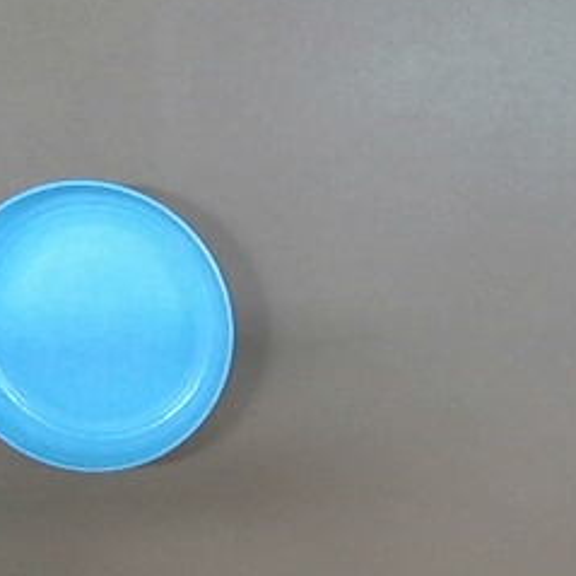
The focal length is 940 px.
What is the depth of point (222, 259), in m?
0.636
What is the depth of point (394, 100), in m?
0.613
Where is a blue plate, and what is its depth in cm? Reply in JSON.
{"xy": [85, 300], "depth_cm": 63.8}
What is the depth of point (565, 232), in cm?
62.5
